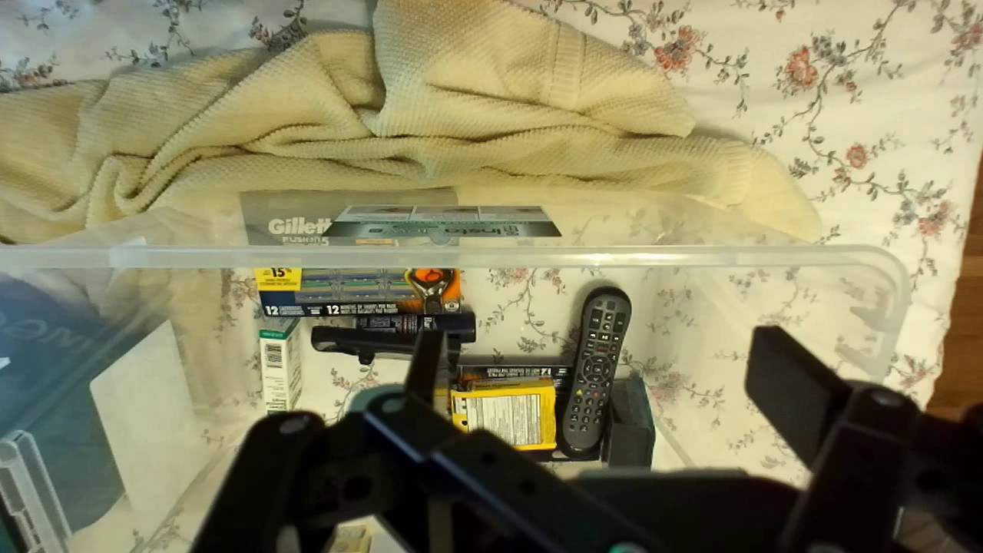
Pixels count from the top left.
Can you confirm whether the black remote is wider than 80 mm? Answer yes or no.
No
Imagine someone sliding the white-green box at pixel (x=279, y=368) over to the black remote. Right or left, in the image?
Right
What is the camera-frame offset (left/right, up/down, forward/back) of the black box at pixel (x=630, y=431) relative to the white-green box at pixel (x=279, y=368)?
356 mm to the right, 59 mm down, 21 mm back
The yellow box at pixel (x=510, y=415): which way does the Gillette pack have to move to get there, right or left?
Right
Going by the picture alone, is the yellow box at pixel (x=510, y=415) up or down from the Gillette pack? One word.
Down
